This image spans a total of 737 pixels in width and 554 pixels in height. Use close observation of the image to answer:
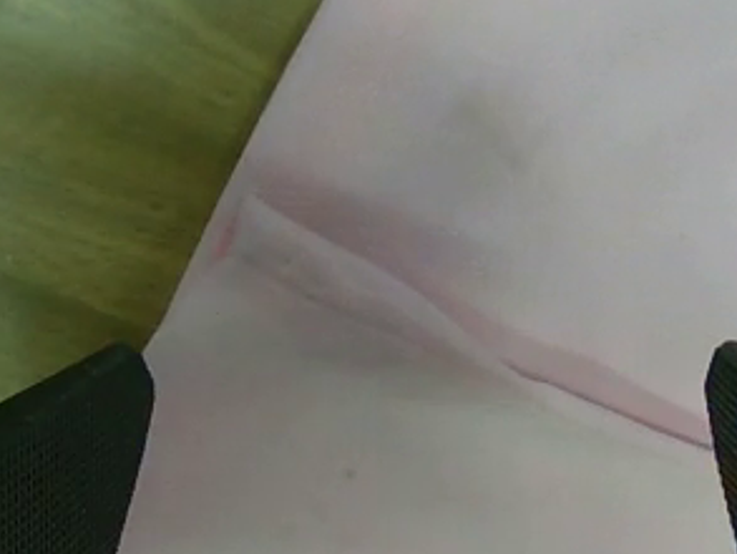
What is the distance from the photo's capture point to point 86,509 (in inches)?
5.15

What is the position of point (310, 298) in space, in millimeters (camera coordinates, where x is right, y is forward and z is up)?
(-11, 189, -4)

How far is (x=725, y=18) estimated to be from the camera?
0.633 ft

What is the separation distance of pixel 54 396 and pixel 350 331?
0.075 meters

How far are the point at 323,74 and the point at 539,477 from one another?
94mm

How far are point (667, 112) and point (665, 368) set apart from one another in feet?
0.179

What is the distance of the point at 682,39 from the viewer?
192 millimetres

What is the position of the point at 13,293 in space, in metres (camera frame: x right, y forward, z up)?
(-0.062, 0.179, -0.003)

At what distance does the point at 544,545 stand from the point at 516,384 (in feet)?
0.122

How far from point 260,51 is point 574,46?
0.060 metres

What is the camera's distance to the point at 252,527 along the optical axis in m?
0.196

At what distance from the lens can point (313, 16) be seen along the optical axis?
0.178 metres

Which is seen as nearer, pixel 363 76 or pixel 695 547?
pixel 363 76

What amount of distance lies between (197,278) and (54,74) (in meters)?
0.043

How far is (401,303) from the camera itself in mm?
192

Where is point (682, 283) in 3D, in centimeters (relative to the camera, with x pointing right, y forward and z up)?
(6.6, 20.3, -0.1)

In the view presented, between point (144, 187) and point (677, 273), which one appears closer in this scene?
point (144, 187)

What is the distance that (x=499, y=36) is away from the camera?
0.185 m

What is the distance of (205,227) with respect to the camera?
0.599ft

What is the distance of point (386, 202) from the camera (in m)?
0.188
